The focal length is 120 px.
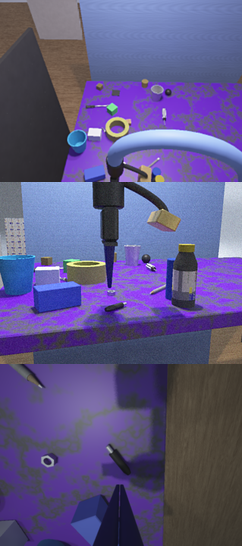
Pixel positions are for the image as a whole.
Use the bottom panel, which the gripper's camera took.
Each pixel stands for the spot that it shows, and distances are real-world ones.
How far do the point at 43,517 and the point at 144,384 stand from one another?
0.879 ft

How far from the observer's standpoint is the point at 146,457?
0.540ft

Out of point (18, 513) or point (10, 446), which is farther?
point (18, 513)

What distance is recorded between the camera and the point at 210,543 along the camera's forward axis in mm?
1701

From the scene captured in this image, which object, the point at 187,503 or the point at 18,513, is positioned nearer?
the point at 18,513

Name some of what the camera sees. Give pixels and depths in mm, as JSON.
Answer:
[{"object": "nut", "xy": [47, 461], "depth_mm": 163}, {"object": "block", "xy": [89, 518], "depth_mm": 159}, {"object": "plug", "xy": [118, 460], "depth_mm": 155}]

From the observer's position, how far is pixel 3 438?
0.501 ft

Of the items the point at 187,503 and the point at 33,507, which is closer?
the point at 33,507

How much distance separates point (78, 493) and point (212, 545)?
95.49 inches

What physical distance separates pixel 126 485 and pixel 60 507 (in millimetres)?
124

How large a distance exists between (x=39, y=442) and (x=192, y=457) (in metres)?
1.247

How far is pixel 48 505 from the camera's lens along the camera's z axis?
20.3 cm

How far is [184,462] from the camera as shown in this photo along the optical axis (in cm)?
114.3

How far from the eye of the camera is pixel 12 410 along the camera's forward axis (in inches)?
5.45

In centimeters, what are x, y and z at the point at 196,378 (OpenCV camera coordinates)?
(54.5, -54.9, 85.3)

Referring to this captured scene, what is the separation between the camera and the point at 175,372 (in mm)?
837

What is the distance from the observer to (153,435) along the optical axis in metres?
0.151

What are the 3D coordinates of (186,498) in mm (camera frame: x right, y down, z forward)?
(740, 494, 1341)
